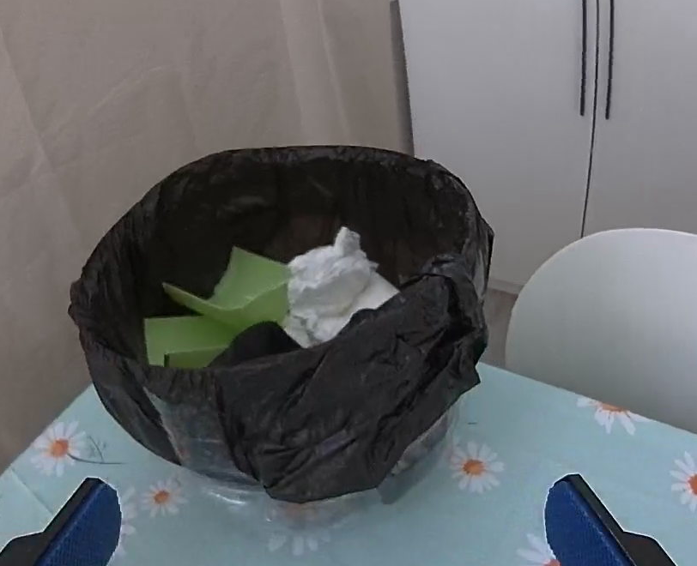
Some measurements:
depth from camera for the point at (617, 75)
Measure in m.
1.045 meters.
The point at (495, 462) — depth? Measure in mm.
363 millimeters.
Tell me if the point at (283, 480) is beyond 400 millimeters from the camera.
No.
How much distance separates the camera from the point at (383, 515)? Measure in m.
0.341 meters.
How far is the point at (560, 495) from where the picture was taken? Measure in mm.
99 millimeters.
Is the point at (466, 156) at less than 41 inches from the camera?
No.
